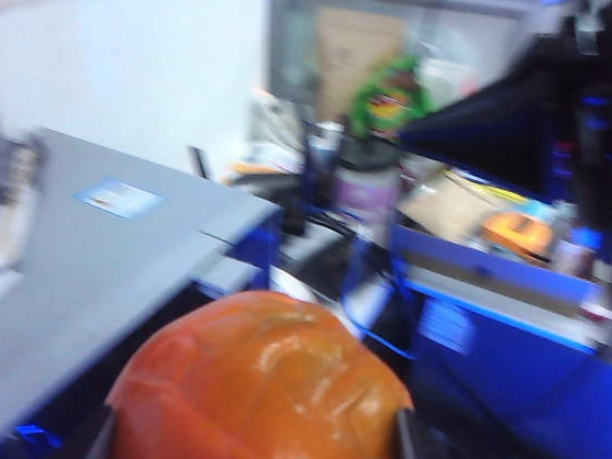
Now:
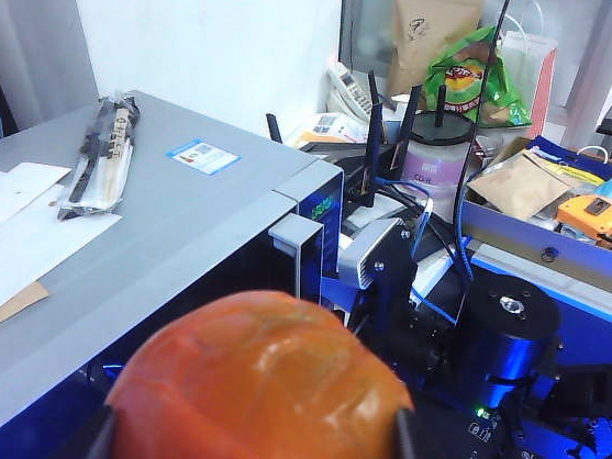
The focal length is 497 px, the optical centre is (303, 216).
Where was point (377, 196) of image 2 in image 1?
[310, 225]
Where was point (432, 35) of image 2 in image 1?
[356, 64]
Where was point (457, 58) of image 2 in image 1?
[381, 86]
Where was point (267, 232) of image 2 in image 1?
[194, 279]
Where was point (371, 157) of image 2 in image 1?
[303, 186]
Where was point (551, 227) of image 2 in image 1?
[481, 248]
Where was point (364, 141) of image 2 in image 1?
[296, 170]
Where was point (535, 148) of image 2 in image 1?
[459, 170]
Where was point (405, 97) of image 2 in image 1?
[334, 125]
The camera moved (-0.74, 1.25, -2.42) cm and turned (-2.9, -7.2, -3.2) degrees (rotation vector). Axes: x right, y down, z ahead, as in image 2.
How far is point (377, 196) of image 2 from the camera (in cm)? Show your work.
Same point in image 1: (310, 225)
Lens distortion: small
Without the rotation = (310, 225) rotated by (2.9, 7.2, 3.2) degrees = (373, 202)
Disparity in y = 202 - 196 = 6 px, too small to triangulate
Estimated depth: about 85.2 cm
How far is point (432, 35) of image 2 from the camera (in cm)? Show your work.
Same point in image 1: (356, 64)
Lens distortion: small
Without the rotation = (356, 64) rotated by (2.9, 7.2, 3.2) degrees = (431, 37)
Disparity in y = 37 - 35 = 2 px, too small to triangulate
Estimated depth: about 103.8 cm
